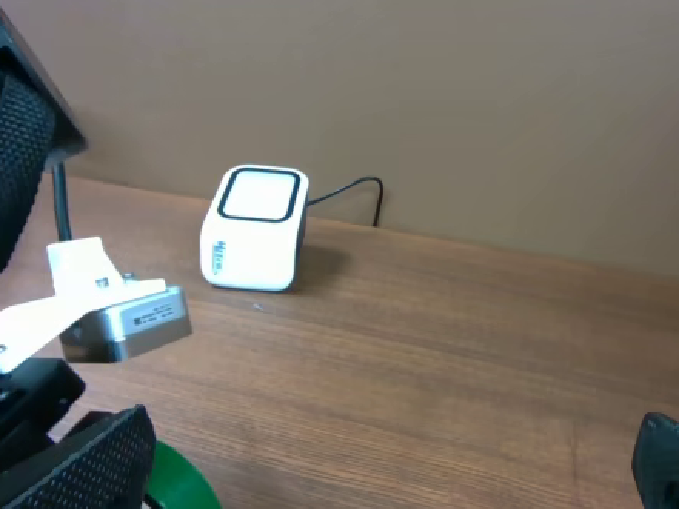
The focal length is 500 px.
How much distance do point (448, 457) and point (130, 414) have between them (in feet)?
0.880

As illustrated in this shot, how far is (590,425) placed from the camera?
34.3 cm

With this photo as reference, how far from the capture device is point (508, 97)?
53.0cm

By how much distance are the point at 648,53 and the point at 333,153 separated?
36.0cm

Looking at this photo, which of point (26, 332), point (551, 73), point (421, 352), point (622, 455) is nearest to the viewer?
point (26, 332)

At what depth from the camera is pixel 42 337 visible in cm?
19.6

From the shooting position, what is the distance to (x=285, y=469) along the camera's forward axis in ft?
1.008

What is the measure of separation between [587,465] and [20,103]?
348mm

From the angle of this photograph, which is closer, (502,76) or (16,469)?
(16,469)

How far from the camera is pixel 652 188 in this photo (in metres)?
0.525

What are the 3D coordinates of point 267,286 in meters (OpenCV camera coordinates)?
(-0.067, 0.031, 0.488)

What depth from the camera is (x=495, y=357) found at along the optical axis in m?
0.410

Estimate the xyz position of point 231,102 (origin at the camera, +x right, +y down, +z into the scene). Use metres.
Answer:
(-0.130, -0.187, 0.628)

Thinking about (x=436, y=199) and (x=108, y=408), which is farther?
(x=436, y=199)

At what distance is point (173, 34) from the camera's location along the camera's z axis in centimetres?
61.3

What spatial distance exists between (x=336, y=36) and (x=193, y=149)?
9.59 inches

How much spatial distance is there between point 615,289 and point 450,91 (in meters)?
0.287

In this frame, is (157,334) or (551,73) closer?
(157,334)

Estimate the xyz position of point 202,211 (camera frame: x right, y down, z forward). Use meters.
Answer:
(-0.171, -0.055, 0.656)

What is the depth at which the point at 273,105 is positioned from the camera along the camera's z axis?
0.614 metres

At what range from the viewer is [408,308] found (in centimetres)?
47.4

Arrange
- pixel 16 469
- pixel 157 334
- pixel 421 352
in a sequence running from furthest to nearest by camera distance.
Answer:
pixel 421 352
pixel 157 334
pixel 16 469

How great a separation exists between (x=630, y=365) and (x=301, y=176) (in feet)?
1.194
